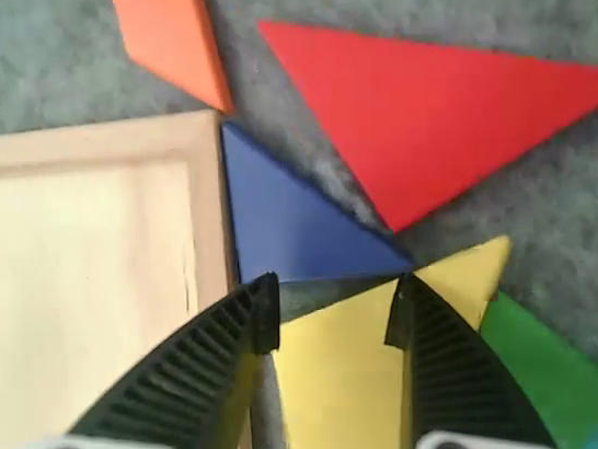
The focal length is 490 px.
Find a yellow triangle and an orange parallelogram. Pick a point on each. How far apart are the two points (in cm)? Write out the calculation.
Yellow triangle: pixel (338, 400), depth ~ 13.0 cm
Orange parallelogram: pixel (169, 22), depth ~ 14.0 cm
Offset in the image plane ~ 11.3 cm
Depth offset = 14.0 - 13.0 = 1.0 cm
Straight-line distance = sqrt(offset in the image plane**2 + depth offset**2) = sqrt(11.3**2 + 1.0**2) = 11.3 cm
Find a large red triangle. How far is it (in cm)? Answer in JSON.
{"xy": [426, 104], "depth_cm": 12.2}
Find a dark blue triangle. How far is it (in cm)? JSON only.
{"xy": [285, 226], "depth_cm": 13.4}
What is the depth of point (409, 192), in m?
0.123
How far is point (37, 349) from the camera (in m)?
0.158
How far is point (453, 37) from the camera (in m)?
0.128
